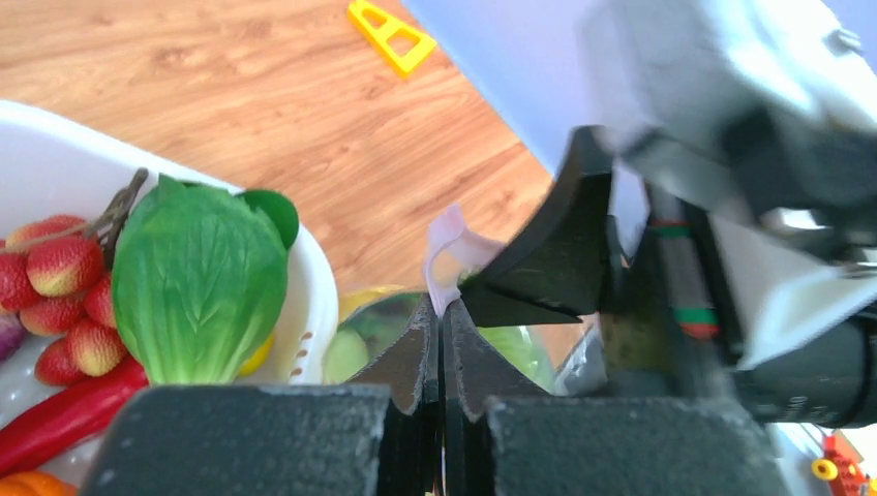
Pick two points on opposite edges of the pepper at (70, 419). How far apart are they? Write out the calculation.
Real size ≈ 3.5 cm
Opposite edges: (55, 393), (82, 440)
Size in the image = √((82 − 55)² + (440 − 393)²) = 54 px
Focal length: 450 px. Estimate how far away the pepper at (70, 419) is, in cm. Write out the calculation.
Depth = focal length × real size ÷ size in the image = 450 × 3.5 ÷ 54 = 29.2 cm
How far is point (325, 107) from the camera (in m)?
0.55
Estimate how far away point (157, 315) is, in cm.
25.4
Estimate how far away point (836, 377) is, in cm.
11.6
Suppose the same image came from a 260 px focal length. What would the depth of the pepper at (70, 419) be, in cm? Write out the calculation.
Depth = focal length × real size ÷ size in the image = 260 × 3.5 ÷ 54 = 16.9 cm
